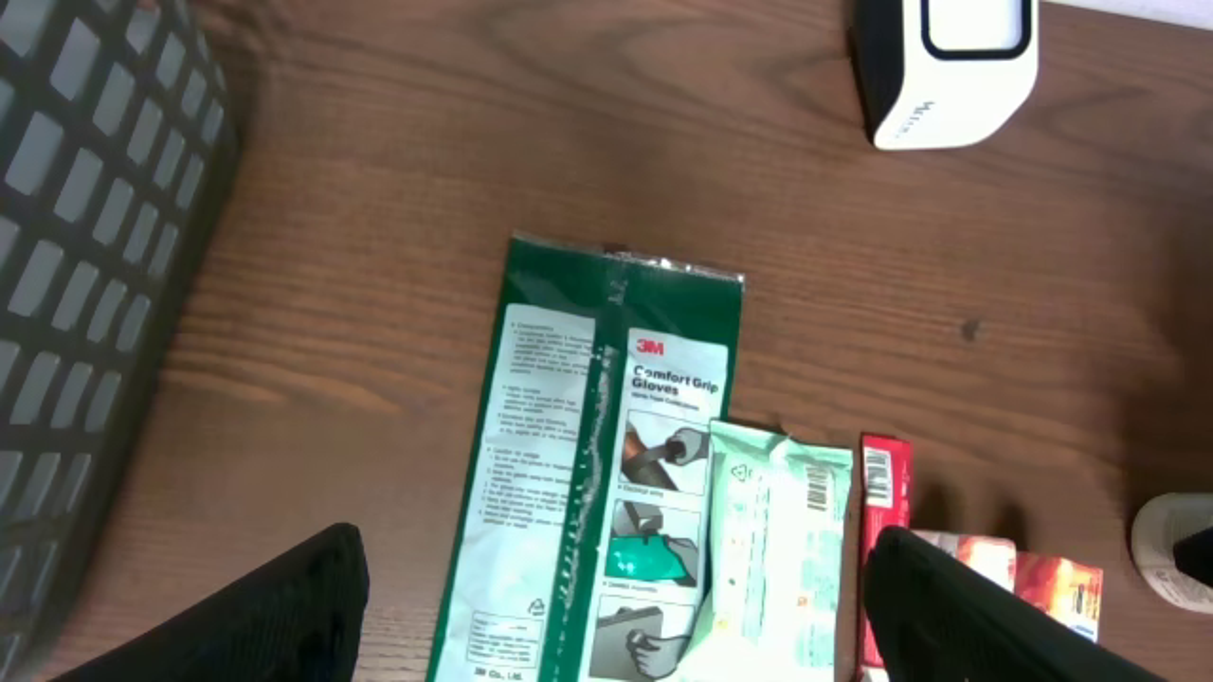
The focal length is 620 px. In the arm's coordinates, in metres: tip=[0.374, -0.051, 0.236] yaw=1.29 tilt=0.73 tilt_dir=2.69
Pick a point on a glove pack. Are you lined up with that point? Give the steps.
Glove pack: at (590, 472)
Spot straight below the gripper: (541, 522)
Error right in the image ~ 0.024 m
Error up in the image ~ 0.025 m
Image right, in the arm's axes = (cos(yaw), sin(yaw)) = (cos(1.29), sin(1.29)) = (0.277, 0.961)
Image up, in the arm's axes = (-sin(yaw), cos(yaw)) = (-0.961, 0.277)
Move = error right * image right + error up * image up = 0.024 * (0.277, 0.961) + 0.025 * (-0.961, 0.277) = (-0.017, 0.030) m
Goal = tip + move = (0.374, -0.051) + (-0.017, 0.030) = (0.357, -0.021) m
Length of the move = sqrt((-0.017)**2 + 0.030**2) = 0.034 m
Lined up (within 0.02 m)? 0.034 >= 0.02, so no
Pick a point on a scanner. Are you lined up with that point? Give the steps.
Scanner: at (948, 86)
Spot straight below the gripper: (541, 522)
Error right in the image ~ 0.228 m
Error up in the image ~ 0.248 m
Image right, in the arm's axes = (cos(yaw), sin(yaw)) = (cos(1.29), sin(1.29)) = (0.277, 0.961)
Image up, in the arm's axes = (-sin(yaw), cos(yaw)) = (-0.961, 0.277)
Move = error right * image right + error up * image up = 0.228 * (0.277, 0.961) + 0.248 * (-0.961, 0.277) = (-0.175, 0.288) m
Goal = tip + move = (0.374, -0.051) + (-0.175, 0.288) = (0.199, 0.237) m
Length of the move = sqrt((-0.175)**2 + 0.288**2) = 0.337 m
Lined up (within 0.02 m)? 0.337 >= 0.02, so no
